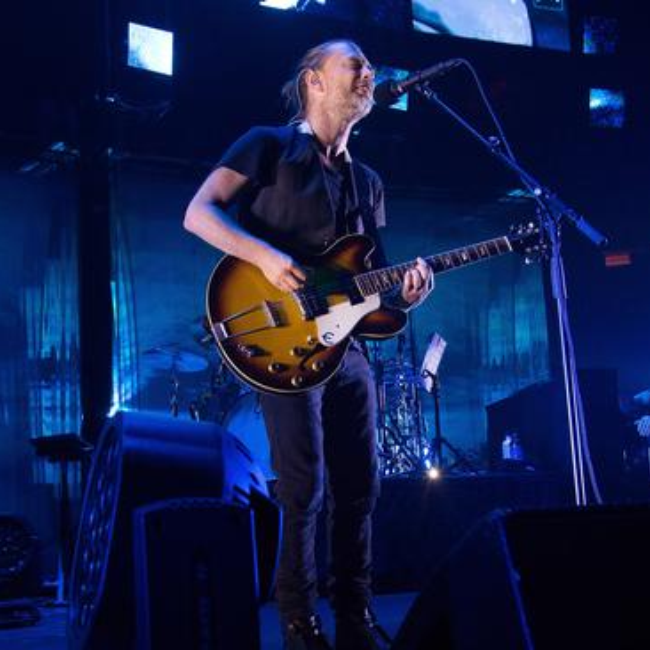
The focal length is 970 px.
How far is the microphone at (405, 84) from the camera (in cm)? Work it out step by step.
Edges: (376, 102), (463, 59)
Actual size across the line of sight ≈ 39.1 cm
Size in pixels = sqrt((463 - 376)^2 + (102 - 59)^2) = 97 px
Depth = focal length * actual size / size in pixels = 970 * 39.1 / 97 = 391.0 cm
